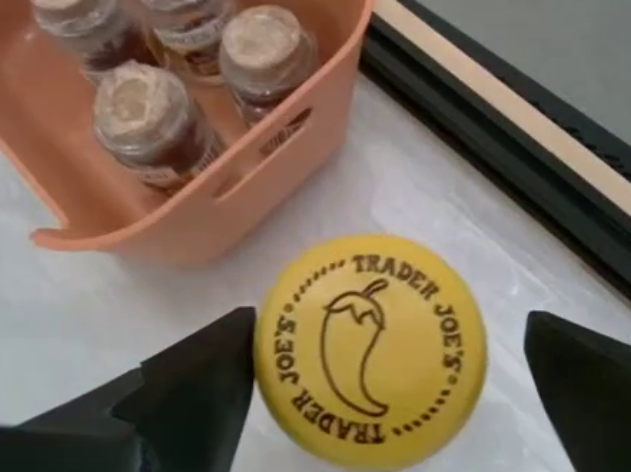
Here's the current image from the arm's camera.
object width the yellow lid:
47 mm
